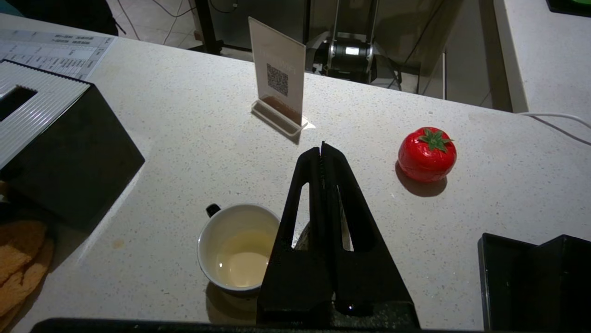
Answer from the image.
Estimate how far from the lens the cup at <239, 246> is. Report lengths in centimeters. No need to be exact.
I'd estimate 36 centimeters.

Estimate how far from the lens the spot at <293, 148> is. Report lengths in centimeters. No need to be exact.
I'd estimate 49 centimeters.

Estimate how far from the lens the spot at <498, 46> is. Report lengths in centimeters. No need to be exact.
I'd estimate 76 centimeters.

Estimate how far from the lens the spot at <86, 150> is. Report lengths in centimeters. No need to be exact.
I'd estimate 36 centimeters.

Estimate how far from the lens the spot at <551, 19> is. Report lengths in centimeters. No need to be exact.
I'd estimate 70 centimeters.

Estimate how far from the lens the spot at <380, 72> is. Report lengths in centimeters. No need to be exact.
I'd estimate 151 centimeters.

